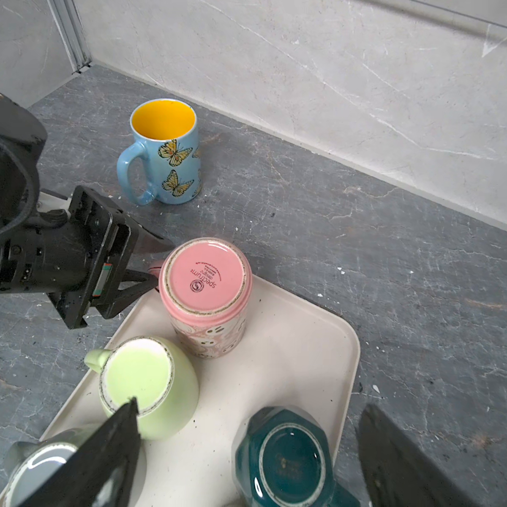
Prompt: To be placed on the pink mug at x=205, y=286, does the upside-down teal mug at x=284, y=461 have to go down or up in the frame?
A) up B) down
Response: A

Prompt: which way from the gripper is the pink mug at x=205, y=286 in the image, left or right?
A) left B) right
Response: A

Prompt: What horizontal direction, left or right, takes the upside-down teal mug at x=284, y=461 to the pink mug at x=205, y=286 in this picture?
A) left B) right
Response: A

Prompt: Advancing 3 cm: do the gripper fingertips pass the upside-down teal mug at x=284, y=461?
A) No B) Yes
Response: A

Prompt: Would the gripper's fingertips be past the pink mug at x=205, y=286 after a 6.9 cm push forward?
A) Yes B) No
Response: B

